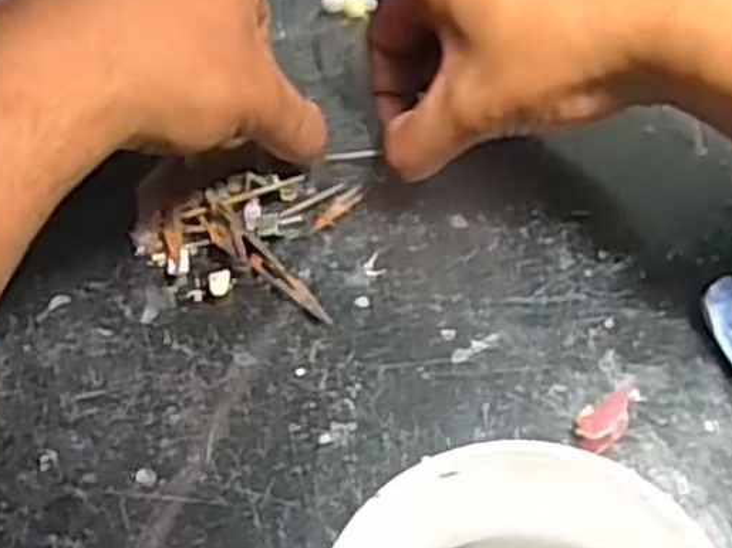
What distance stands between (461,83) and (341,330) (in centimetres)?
8.9

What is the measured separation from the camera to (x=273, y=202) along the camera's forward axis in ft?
1.171

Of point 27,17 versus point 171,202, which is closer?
point 27,17

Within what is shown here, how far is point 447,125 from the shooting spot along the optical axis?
0.318 m

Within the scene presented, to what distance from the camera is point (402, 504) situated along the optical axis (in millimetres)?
227

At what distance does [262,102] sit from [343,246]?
0.195ft

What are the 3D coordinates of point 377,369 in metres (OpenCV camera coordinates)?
(0.004, 0.031, 0.314)

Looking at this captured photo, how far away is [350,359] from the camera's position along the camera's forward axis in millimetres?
317

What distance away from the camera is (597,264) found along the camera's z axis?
336mm

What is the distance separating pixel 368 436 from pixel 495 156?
12.8 cm

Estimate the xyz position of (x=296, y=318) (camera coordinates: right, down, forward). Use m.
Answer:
(-0.023, 0.015, 0.327)

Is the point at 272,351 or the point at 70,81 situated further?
the point at 272,351

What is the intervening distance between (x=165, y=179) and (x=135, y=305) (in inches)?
2.25

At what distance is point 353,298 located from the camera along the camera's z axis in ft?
1.087

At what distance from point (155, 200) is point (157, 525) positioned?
12.6 cm

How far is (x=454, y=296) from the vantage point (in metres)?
0.331

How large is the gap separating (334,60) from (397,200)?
82mm

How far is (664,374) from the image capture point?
1.010 ft

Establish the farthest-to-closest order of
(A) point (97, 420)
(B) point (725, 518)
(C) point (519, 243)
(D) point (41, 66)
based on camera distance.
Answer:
(C) point (519, 243), (A) point (97, 420), (B) point (725, 518), (D) point (41, 66)

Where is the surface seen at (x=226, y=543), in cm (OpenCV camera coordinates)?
(-3.9, 7.7, 28.0)

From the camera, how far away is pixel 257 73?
31.4cm

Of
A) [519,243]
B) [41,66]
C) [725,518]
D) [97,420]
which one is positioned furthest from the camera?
[519,243]

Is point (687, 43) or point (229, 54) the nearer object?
point (687, 43)
